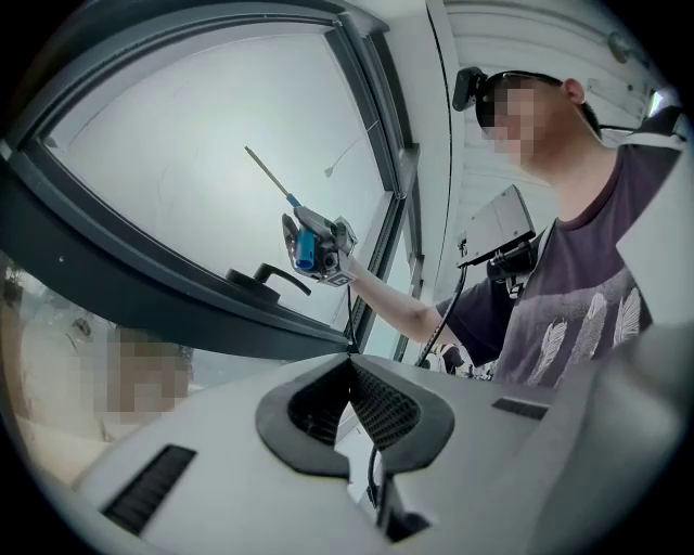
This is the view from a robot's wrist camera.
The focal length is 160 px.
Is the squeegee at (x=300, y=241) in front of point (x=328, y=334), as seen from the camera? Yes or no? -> yes
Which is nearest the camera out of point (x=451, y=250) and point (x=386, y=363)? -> point (x=386, y=363)
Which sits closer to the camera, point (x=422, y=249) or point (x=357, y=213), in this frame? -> point (x=357, y=213)
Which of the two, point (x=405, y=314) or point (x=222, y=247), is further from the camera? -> point (x=405, y=314)
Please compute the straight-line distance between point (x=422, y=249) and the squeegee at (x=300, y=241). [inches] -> 94.7 in
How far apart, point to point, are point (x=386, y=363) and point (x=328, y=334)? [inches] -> 15.8 in
